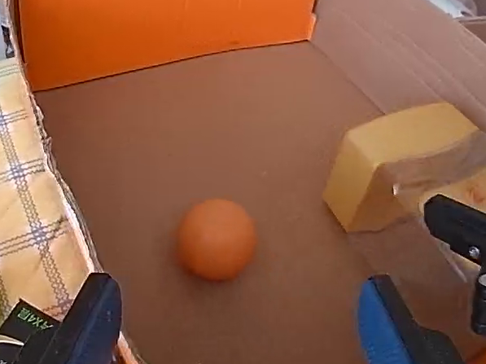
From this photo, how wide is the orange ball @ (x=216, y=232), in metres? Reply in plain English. The orange ball @ (x=216, y=232) measures 0.037 m across.
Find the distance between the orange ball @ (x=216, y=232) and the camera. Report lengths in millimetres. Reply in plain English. The orange ball @ (x=216, y=232) appears at a camera distance of 226 mm.
